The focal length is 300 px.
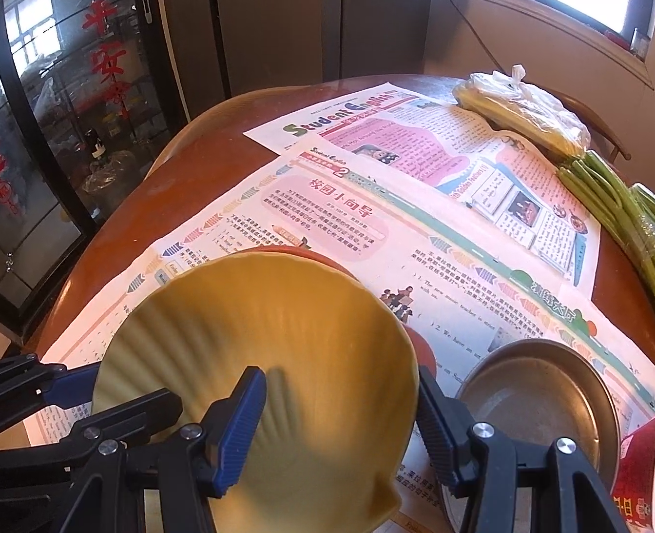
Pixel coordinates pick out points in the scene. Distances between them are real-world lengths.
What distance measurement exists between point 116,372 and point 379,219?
20.0 cm

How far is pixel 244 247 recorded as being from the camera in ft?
0.69

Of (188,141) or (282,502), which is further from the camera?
(188,141)

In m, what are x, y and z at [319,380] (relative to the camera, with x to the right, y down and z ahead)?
(-0.004, 0.050, 0.124)

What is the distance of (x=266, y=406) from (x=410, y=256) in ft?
0.45

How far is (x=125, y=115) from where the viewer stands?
1151 mm

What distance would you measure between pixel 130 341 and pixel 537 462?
174 mm

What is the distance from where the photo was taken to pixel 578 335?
16.2cm

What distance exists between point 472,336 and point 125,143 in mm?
1744

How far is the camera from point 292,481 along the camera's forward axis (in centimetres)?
10.3

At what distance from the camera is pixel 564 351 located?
0.14 meters

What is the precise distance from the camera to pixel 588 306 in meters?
0.18

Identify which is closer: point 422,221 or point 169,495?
point 169,495

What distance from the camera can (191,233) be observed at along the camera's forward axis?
0.22 metres

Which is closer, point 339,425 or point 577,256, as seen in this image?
point 339,425

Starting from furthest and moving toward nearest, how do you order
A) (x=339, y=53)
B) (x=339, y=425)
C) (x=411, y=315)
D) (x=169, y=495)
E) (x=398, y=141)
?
(x=339, y=53)
(x=398, y=141)
(x=411, y=315)
(x=339, y=425)
(x=169, y=495)

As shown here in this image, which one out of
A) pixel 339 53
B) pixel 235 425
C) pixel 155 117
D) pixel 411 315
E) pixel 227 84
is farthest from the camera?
pixel 155 117

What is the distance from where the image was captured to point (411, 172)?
0.26 meters

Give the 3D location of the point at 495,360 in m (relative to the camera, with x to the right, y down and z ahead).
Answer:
(0.096, 0.052, 0.144)

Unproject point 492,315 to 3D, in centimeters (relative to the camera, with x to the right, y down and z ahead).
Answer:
(11.0, 3.0, 17.6)

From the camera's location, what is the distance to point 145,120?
1305mm

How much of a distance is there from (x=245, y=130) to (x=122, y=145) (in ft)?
4.72

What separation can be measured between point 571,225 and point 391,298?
232 millimetres
